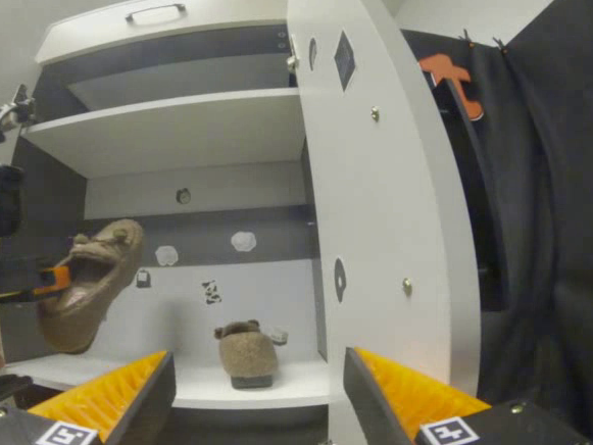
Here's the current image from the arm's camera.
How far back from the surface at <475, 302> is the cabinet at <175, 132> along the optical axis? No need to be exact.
418 mm

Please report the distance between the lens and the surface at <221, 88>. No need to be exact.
655 mm

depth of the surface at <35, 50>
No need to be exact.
394 mm

